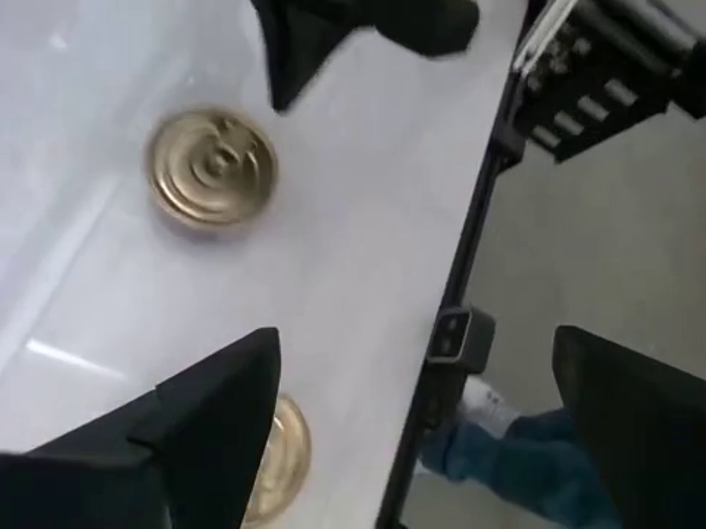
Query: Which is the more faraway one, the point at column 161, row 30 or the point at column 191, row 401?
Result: The point at column 161, row 30
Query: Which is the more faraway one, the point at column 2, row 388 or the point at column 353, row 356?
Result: The point at column 353, row 356
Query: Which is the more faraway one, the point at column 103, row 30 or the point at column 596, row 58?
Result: The point at column 596, row 58
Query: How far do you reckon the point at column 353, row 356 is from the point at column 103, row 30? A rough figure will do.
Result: Approximately 303mm
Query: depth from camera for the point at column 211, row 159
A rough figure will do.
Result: Approximately 318mm
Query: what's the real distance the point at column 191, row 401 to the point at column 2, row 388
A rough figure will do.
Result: Approximately 288mm
